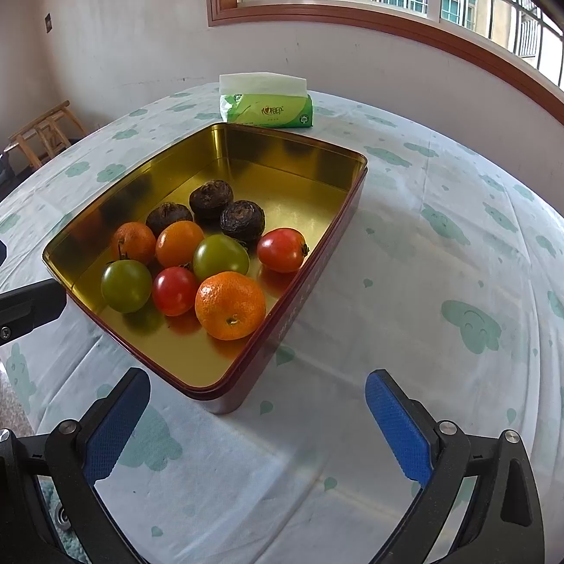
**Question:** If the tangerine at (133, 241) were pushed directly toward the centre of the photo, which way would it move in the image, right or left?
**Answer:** Right

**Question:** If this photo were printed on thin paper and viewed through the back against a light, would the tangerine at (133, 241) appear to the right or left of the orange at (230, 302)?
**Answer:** Right

